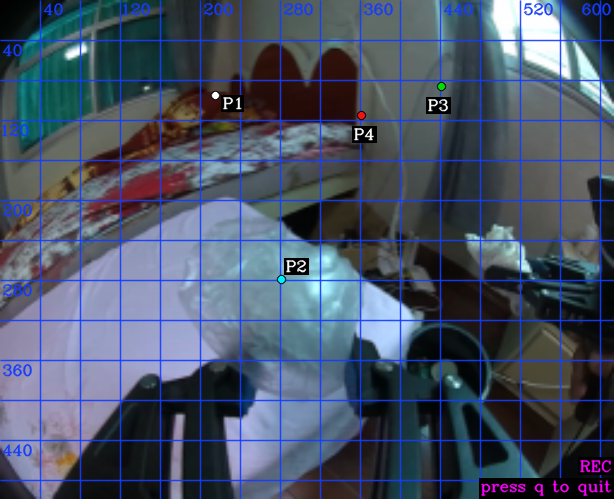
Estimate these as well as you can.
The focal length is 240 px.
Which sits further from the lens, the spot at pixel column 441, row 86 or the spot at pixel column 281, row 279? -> Farther: the spot at pixel column 441, row 86
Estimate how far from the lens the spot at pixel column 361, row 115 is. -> 893 millimetres, roughly.
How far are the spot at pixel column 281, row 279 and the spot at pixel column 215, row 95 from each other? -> That's roughly 1615 millimetres.
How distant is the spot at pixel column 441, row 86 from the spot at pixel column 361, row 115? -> Around 403 millimetres.
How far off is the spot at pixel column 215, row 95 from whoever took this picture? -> The camera is 1160 millimetres from the spot at pixel column 215, row 95.
